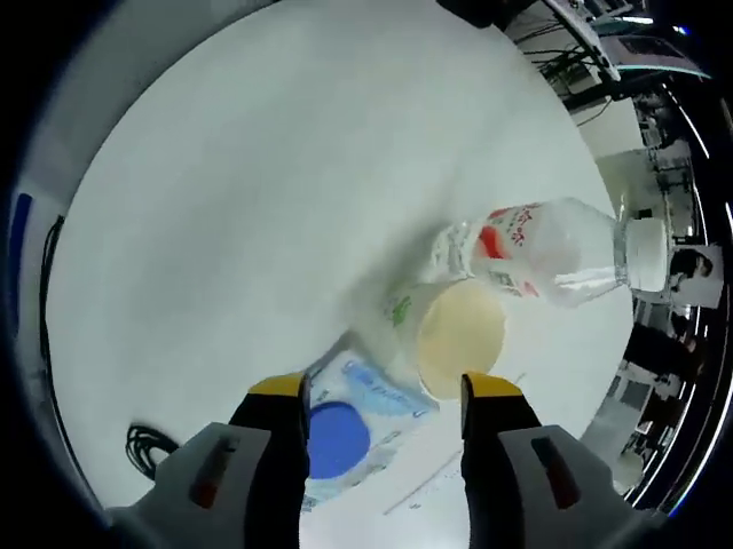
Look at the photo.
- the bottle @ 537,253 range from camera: 3.9 inches
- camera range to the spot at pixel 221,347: 6.1 inches
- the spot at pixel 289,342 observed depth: 6.8 inches
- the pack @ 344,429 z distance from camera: 6.8 inches
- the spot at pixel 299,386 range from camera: 3.5 inches
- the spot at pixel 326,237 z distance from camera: 7.1 inches
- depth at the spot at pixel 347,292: 7.3 inches
